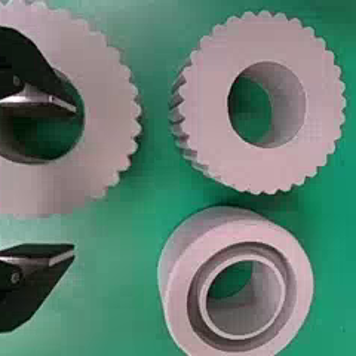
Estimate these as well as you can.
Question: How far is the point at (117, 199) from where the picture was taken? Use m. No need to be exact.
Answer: 0.23 m from the camera.

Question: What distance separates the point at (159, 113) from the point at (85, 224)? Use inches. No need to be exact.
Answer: Estimated: 4 in.

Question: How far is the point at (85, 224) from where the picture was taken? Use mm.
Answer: About 229 mm.

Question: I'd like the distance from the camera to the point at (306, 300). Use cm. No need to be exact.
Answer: Roughly 20 cm from the viewpoint.

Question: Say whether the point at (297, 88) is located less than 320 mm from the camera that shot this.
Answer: yes

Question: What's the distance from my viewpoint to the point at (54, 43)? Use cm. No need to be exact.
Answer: The point at (54, 43) sits about 15 cm away.

